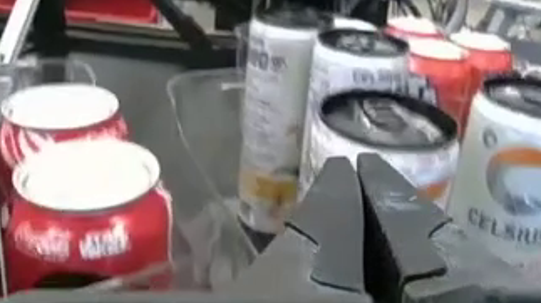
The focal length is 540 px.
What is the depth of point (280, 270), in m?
0.063
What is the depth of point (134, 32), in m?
0.848
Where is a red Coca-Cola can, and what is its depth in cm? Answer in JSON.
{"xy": [87, 223], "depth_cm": 19.8}
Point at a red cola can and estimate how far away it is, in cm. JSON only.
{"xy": [441, 76], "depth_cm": 43.0}
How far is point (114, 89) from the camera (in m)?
0.683
